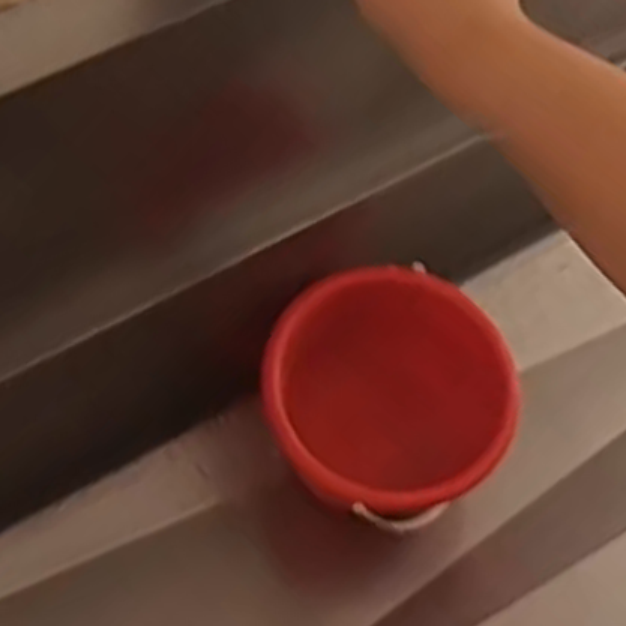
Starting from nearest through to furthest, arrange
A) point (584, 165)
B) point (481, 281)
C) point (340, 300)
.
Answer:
point (584, 165) → point (340, 300) → point (481, 281)

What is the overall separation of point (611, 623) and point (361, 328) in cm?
27.3

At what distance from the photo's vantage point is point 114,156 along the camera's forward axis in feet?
2.645

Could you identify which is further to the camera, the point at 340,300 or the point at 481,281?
the point at 481,281

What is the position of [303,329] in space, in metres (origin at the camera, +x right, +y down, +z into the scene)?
(-0.007, 0.012, 0.824)

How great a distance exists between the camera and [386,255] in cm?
111.1

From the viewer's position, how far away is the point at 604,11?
97.3 cm

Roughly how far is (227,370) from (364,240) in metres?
0.194

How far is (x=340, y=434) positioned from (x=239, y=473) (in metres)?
0.176

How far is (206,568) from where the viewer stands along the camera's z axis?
1121 mm

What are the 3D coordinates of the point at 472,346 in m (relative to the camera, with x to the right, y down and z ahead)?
(0.121, 0.025, 0.851)

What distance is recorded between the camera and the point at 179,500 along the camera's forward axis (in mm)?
922

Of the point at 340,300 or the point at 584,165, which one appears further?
the point at 340,300

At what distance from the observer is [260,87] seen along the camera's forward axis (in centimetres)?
80.4

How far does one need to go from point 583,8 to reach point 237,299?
16.95 inches

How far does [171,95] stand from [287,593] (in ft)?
1.877

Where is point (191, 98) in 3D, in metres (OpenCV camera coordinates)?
(-0.091, -0.160, 0.806)

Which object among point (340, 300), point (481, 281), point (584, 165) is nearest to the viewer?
point (584, 165)

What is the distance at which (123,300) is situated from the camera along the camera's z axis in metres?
0.826

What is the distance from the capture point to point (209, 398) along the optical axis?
3.719 ft

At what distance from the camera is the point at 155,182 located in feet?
2.677

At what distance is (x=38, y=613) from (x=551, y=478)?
0.490 m
